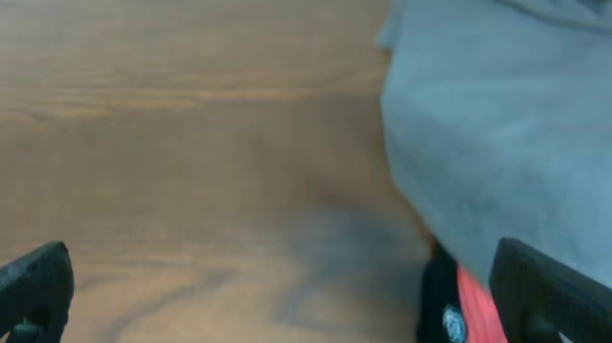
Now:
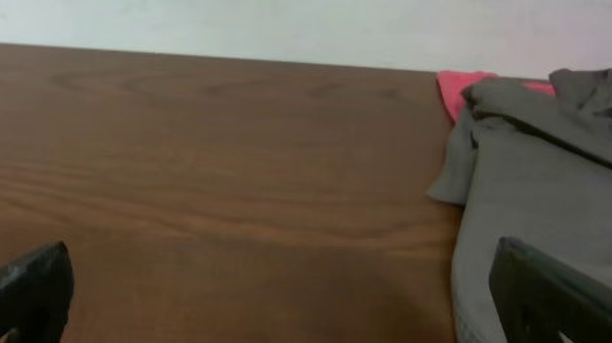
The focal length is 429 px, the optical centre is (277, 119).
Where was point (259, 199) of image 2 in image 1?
[247, 68]
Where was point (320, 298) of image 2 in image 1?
[298, 131]
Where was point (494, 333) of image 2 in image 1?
[404, 134]
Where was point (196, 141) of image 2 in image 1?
[189, 28]
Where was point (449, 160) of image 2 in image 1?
[390, 12]
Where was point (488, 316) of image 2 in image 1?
[402, 125]
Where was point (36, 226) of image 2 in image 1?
[94, 117]
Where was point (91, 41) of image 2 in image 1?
out of view
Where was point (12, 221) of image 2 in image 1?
[76, 117]
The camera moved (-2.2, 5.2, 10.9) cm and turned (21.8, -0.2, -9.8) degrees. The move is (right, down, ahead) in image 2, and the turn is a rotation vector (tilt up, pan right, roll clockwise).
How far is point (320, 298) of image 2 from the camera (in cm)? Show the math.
In image 1: (298, 131)
Lens distortion: small
Without the rotation = (298, 131) rotated by (-21.8, 0.2, 9.8) degrees = (284, 308)
Disparity in x = 284 − 320 = -36 px
Pixels from centre = 284 − 277 = 7 px
Depth = (focal length × move right − pixels from centre × move ahead) ÷ disparity = (429 × (-2.2) − 7 × 10.9) ÷ (-36) = (-943.8 − 76.3) ÷ (-36) = -1020.1 ÷ (-36) = 28.3 cm
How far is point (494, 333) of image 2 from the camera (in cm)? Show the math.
In image 1: (404, 134)
Lens distortion: small
Without the rotation = (404, 134) rotated by (-21.8, 0.2, 9.8) degrees = (399, 333)
Disparity in x = 399 − 494 = -95 px
Pixels from centre = 399 − 277 = 122 px
Depth = (focal length × move right − pixels from centre × move ahead) ÷ disparity = (429 × (-2.2) − 122 × 10.9) ÷ (-95) = (-943.8 − 1329.8) ÷ (-95) = -2273.6 ÷ (-95) = 23.9 cm
